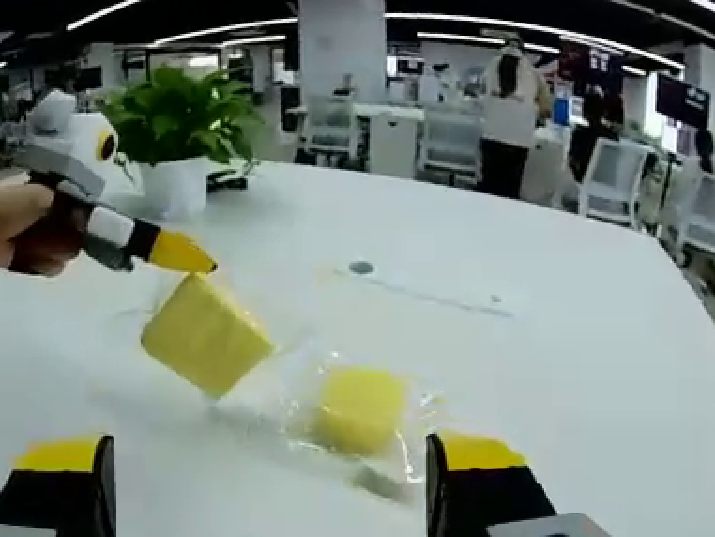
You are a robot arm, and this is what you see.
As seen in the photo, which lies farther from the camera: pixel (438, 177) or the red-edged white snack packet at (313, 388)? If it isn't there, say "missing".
missing

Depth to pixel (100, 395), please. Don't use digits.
thirty-three centimetres

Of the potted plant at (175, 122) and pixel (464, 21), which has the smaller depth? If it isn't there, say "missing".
the potted plant at (175, 122)

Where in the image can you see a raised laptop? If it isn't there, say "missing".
missing

